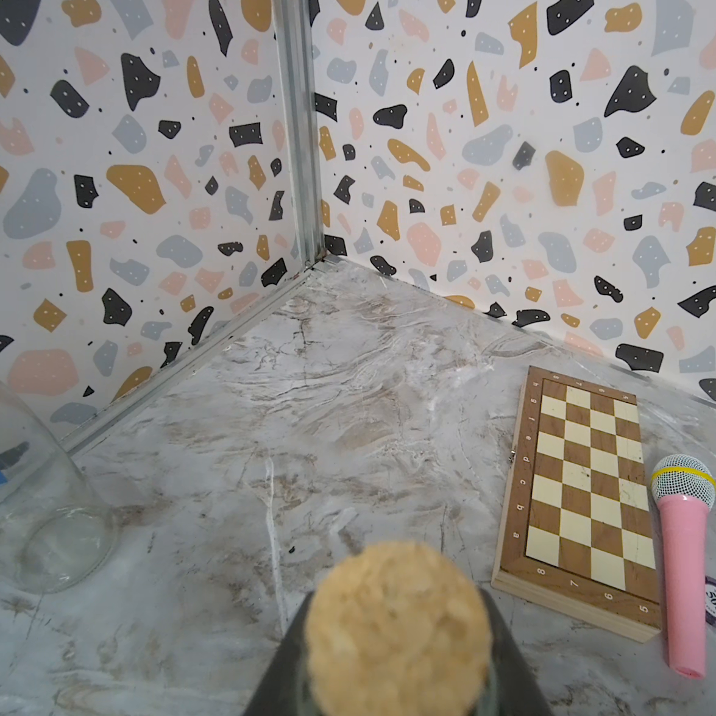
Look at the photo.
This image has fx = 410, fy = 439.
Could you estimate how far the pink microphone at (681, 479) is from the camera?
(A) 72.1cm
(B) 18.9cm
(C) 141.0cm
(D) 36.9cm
D
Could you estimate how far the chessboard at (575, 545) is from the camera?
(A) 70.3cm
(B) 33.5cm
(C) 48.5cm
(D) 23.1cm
B
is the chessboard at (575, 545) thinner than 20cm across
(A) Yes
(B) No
A
